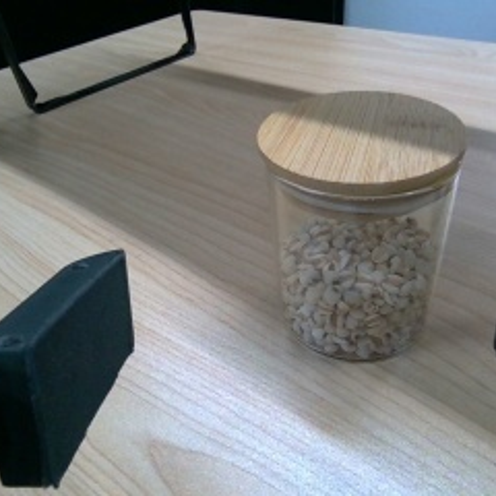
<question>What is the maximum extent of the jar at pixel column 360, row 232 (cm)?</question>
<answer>10.1</answer>
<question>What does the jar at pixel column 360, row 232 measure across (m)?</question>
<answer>0.056</answer>
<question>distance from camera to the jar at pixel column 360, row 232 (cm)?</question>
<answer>13.5</answer>
